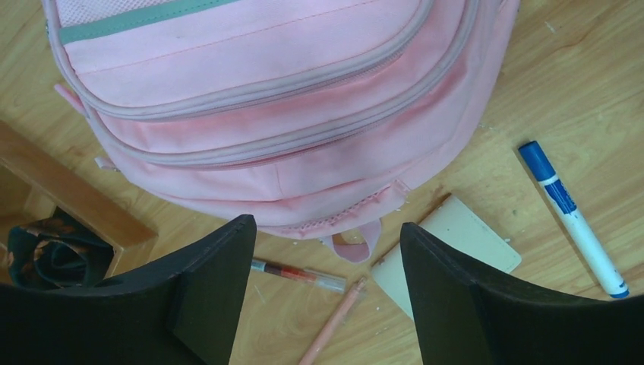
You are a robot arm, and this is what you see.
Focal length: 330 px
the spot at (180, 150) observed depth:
20.2 centimeters
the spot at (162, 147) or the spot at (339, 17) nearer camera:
the spot at (339, 17)
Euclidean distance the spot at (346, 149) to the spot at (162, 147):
11.5 centimeters
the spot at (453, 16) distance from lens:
17.4 centimeters
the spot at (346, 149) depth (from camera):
19.4 centimeters
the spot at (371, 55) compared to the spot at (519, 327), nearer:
the spot at (519, 327)
